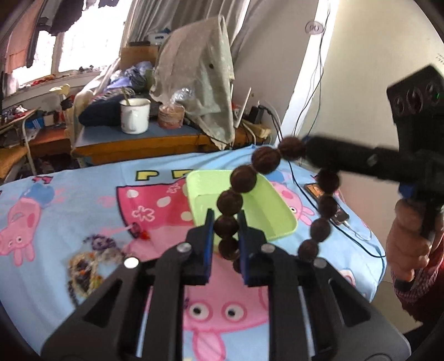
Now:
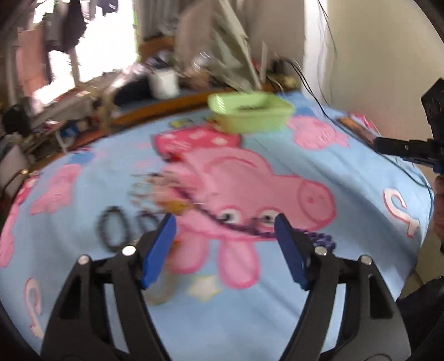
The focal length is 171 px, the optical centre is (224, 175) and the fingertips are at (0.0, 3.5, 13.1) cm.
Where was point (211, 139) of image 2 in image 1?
[177, 210]
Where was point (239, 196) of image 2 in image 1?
[206, 290]
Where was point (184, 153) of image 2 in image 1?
[148, 226]
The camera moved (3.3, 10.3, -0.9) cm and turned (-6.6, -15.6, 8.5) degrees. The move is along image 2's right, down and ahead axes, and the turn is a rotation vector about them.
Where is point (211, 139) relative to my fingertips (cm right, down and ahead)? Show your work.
Same point in image 1: (177, 210)
Lens distortion: small
Corrected for the turn = (177, 210) rotated by (6.6, 15.6, -8.5) degrees = (229, 192)
Disparity in y = 192 - 139 = 53 px
Pixels from centre = 192 - 175 = 17 px
Depth = (focal length * move down - pixels from centre * move ahead) / disparity = (171 * 10.3 - 17 * (-0.9)) / 53 = (1761.3 - (-15.3)) / 53 = 1776.6 / 53 = 33.5 cm
Right of the camera ~ -2.8 cm
Down from the camera ~ -7.2 cm
From the fingertips = (right, down, depth) - fingertips = (-2.8, -7.2, 33.5) - (0.0, 3.5, 13.1) = (-2.8, -10.7, 20.4) cm
Would closing now pinch that exact spot? no
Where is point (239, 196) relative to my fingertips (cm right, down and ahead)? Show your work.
Same point in image 1: (206, 290)
Lens distortion: too large to triangulate
Estimated depth ~ 21.3 cm
Right of the camera = (x - centre x) * depth / focal length = (239 - 224) * 21.3 / 171 = 1.9 cm
Down from the camera = (y - centre y) * depth / focal length = (196 - 175) * 21.3 / 171 = 2.6 cm
From the fingertips = (right, down, depth) - fingertips = (1.9, 2.6, 21.3) - (0.0, 3.5, 13.1) = (1.9, -0.9, 8.2) cm
Would closing now pinch that exact spot? no
